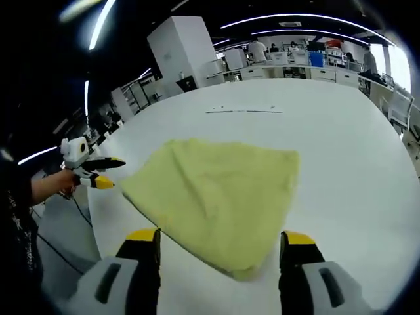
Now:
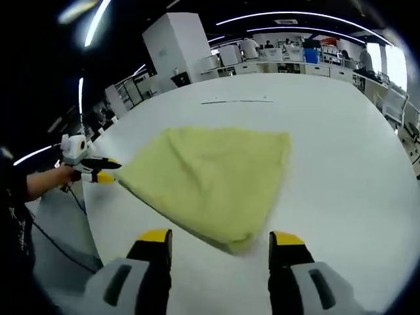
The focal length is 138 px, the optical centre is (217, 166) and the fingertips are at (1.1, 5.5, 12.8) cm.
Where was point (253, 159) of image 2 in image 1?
[260, 181]
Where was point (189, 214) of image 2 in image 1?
[193, 237]
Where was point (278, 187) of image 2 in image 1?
[285, 212]
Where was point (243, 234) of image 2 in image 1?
[249, 264]
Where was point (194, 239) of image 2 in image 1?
[200, 263]
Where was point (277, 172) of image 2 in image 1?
[285, 197]
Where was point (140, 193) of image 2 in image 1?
[144, 209]
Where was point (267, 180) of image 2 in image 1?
[273, 205]
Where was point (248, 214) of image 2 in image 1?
[254, 242]
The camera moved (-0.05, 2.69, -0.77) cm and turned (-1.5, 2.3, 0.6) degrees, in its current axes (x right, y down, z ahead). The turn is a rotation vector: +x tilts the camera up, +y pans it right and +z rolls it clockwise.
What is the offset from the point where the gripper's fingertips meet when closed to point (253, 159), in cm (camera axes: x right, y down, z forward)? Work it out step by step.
Match in image 1: (260, 181)
Lens distortion: small
Without the rotation = (260, 181) rotated by (1.5, -2.3, -0.6) degrees = (254, 177)
Parallax in y = 177 − 159 = 18 px
Pixels from centre = 177 − 166 = 11 px
Depth = (focal length × move down − pixels from centre × move ahead) / parallax = (138 × 2.69 − 11 × (-0.77)) / 18 = (371.22 − (-8.47)) / 18 = 379.69 / 18 = 21.1 cm
Right of the camera ≈ 5.7 cm
Down from the camera ≈ -1.1 cm
From the fingertips = (right, down, depth) − fingertips = (5.7, -1.1, 21.1) − (1.1, 5.5, 12.8) = (4.6, -6.6, 8.3) cm
Would closing now pinch that exact spot? no
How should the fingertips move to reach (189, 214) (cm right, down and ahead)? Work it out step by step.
Match in image 1: (193, 237)
Lens distortion: too large to triangulate
Depth by eye ≈ 17.5 cm
Right of the camera ≈ -3.7 cm
Down from the camera ≈ 6.4 cm
From the fingertips = (right, down, depth) − fingertips = (-3.7, 6.4, 17.5) − (1.1, 5.5, 12.8) = (-4.8, 0.9, 4.7) cm
Would closing now pinch that exact spot? no
